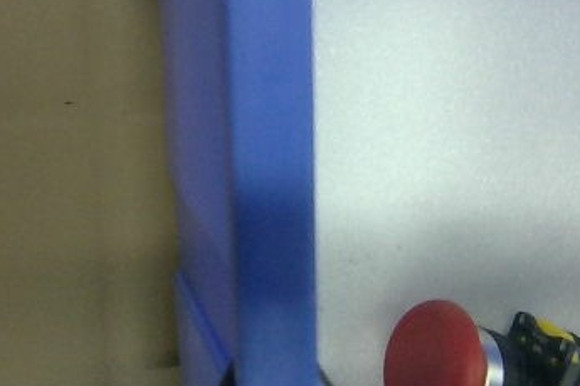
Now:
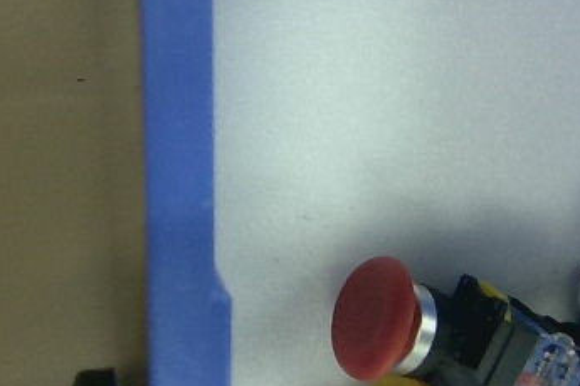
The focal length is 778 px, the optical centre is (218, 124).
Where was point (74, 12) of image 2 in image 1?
[63, 38]
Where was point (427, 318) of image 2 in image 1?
moved
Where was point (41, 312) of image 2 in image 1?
[28, 334]
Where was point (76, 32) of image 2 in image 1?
[65, 58]
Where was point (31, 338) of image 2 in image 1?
[18, 359]
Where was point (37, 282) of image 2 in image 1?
[25, 304]
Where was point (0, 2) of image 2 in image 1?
out of view
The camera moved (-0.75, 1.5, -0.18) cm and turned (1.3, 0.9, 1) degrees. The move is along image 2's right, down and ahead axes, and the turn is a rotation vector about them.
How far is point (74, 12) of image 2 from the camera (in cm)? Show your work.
In image 1: (63, 38)
Lens distortion: small
With the camera's turn undone = (63, 38) rotated by (-1.3, -0.9, -1) degrees = (49, 58)
Parallax in y = 58 - 12 = 46 px
Pixels from centre = 58 - 124 = -66 px
Depth = (focal length * move down - pixels from centre * move ahead) / parallax = (778 * 1.5 - (-66) * (-0.18)) / 46 = (1167 - 11.88) / 46 = 1155.12 / 46 = 25.1 cm
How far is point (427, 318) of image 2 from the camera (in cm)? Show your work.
In image 1: it moved, so can't triangulate
Estimated depth: about 24.2 cm
